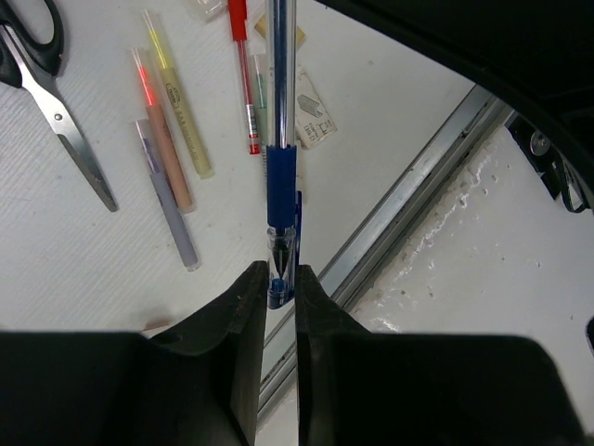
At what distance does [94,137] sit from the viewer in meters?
0.251

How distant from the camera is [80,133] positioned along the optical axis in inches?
9.71

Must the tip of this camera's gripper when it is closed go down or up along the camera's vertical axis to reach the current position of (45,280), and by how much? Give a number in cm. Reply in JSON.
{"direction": "down", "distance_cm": 2.0}

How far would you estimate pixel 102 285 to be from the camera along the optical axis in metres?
0.273

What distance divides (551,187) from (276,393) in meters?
0.375

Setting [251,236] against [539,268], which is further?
[539,268]

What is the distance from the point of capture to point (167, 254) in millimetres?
285

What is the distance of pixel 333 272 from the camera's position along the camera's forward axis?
34.3 cm

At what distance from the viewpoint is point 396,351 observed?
1.31 inches

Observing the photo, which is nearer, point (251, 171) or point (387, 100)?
point (251, 171)

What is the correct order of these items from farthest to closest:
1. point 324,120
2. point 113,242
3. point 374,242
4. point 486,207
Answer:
point 486,207 → point 374,242 → point 324,120 → point 113,242

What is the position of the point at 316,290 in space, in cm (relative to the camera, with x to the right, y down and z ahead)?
(0.7, 1.9, 11.1)

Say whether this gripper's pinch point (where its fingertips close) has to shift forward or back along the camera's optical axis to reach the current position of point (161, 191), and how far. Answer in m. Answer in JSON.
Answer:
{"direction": "forward", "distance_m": 0.117}

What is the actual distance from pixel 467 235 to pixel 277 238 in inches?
12.39

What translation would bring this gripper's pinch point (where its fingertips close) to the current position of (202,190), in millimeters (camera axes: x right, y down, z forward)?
(-65, -47, 134)

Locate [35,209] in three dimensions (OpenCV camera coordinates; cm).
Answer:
(-17.8, -1.3, 24.8)

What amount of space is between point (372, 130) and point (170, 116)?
170mm

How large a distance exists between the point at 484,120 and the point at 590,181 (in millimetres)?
337

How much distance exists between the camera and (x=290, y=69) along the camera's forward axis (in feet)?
0.358

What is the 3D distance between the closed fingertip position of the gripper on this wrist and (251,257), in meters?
0.163

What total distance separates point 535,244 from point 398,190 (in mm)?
209

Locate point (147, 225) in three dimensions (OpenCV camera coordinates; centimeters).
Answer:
(-11.1, -0.2, 27.5)

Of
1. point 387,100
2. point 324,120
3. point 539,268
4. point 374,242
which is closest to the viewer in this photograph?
point 324,120

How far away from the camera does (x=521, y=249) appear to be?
41.6 centimetres

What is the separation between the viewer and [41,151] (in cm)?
24.2

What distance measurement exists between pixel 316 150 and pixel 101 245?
18.5cm

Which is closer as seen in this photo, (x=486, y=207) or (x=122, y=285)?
(x=122, y=285)
